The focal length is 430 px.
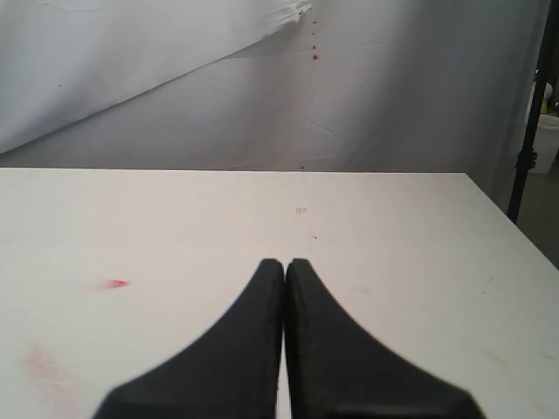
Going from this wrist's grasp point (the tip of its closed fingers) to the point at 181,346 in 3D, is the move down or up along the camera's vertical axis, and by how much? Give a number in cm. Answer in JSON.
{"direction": "down", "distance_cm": 10.3}

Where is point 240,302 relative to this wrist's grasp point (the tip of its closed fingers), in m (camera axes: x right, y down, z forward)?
(-0.009, -0.011, -0.030)

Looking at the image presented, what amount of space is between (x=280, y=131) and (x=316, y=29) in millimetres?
233

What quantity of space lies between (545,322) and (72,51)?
925mm

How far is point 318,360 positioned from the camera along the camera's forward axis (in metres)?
0.067

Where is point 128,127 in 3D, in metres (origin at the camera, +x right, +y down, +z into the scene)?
(-0.336, -0.144, 0.972)

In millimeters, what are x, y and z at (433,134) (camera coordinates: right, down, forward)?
(366, -135, 1021)

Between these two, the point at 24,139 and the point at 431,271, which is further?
the point at 24,139

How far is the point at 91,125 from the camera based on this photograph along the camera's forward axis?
0.963 meters

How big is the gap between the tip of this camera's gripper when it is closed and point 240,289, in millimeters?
341

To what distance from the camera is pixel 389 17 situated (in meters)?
0.905

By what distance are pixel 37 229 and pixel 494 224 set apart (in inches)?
23.37

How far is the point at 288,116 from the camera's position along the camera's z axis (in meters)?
0.984

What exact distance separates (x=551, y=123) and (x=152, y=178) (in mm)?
2897

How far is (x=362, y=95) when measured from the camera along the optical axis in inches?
38.26

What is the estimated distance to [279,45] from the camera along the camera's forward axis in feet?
3.008

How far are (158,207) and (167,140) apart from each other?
16.62 inches

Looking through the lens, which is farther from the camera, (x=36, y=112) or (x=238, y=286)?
(x=36, y=112)

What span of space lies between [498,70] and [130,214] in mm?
838

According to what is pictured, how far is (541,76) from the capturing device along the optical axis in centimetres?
93.3

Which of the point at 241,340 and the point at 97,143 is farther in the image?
the point at 97,143

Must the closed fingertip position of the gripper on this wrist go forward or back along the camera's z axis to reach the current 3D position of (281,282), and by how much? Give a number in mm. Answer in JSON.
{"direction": "back", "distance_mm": 20}

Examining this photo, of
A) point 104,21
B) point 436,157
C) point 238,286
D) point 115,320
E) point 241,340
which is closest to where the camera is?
point 241,340

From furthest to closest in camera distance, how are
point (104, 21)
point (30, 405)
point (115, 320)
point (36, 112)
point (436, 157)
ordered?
point (436, 157)
point (36, 112)
point (104, 21)
point (115, 320)
point (30, 405)

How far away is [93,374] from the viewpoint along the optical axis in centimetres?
35.4

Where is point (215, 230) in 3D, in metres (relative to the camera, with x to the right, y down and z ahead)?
(-0.081, 0.050, 0.551)

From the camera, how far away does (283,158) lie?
102.8cm
